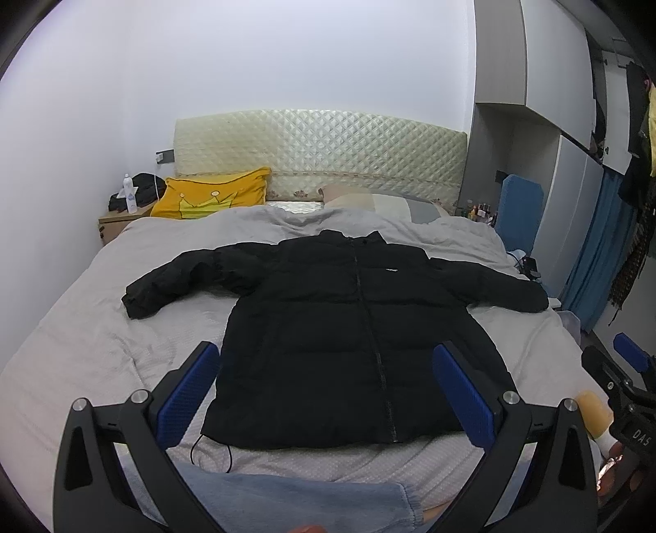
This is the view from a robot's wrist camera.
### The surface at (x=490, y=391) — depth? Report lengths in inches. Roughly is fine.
3 in

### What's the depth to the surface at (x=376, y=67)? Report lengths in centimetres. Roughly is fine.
104 cm

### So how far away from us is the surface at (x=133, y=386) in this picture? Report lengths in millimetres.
336 mm

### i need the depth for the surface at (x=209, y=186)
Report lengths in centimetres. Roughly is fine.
115 cm

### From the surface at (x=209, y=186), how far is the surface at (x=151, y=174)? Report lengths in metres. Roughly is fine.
0.61 m

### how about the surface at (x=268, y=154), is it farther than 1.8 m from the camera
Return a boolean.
false

